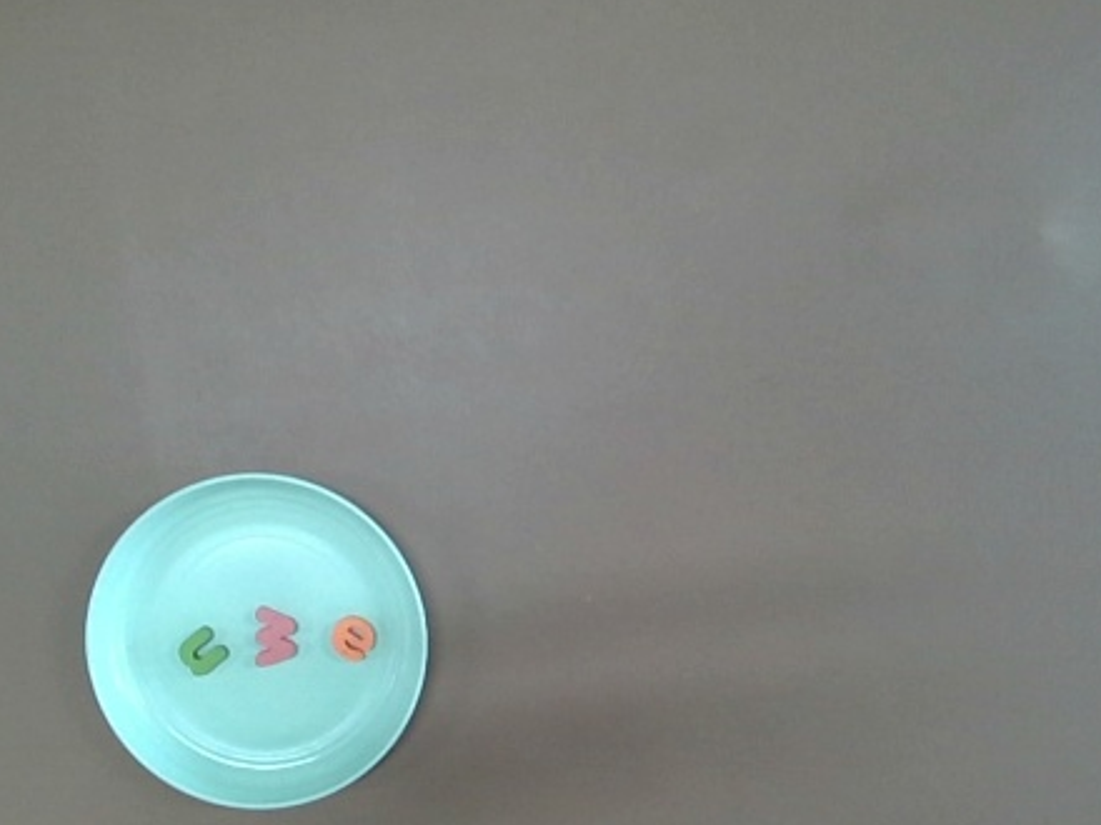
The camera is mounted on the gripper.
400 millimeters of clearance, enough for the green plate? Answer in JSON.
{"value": true}
